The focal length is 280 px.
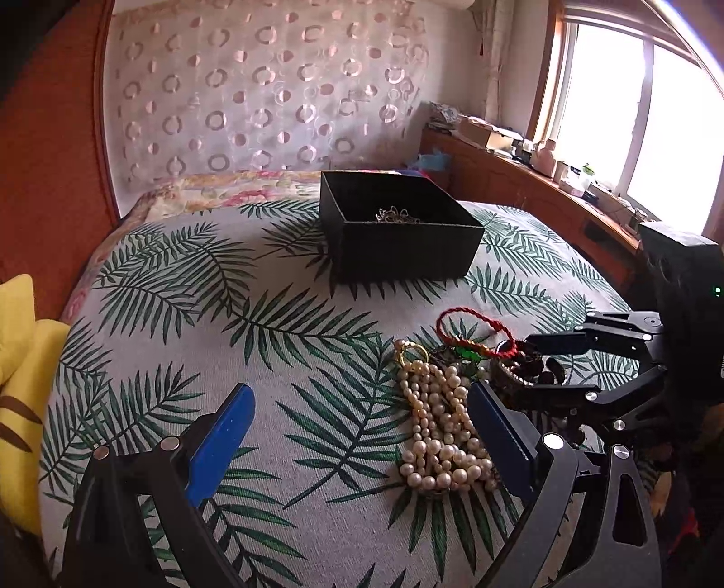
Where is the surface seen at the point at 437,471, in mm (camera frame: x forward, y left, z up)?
(122, -39, -84)

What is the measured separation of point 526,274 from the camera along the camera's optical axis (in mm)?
285

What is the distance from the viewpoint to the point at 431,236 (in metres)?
0.21

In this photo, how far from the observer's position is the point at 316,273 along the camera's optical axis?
236 millimetres

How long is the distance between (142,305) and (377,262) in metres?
0.20

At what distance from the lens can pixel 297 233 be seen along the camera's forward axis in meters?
0.28

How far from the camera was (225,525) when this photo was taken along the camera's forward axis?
93 mm

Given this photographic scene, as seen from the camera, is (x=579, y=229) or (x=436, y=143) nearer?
(x=579, y=229)

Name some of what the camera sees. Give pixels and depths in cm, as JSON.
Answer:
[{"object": "black box", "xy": [398, 244], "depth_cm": 21.1}, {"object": "desk", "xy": [190, 281], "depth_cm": 21.1}]

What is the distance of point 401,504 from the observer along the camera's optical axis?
115 millimetres

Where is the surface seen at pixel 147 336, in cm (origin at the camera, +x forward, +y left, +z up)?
(16.4, 16.1, -2.1)

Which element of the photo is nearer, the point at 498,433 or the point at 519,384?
the point at 498,433

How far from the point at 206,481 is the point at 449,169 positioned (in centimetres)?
209.8

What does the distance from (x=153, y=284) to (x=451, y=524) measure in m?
0.29

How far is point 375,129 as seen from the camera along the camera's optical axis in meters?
1.80

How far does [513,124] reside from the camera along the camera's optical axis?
1.51 metres

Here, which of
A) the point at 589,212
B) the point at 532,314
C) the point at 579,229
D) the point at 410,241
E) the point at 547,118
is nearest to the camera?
the point at 410,241

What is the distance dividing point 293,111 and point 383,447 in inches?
81.64
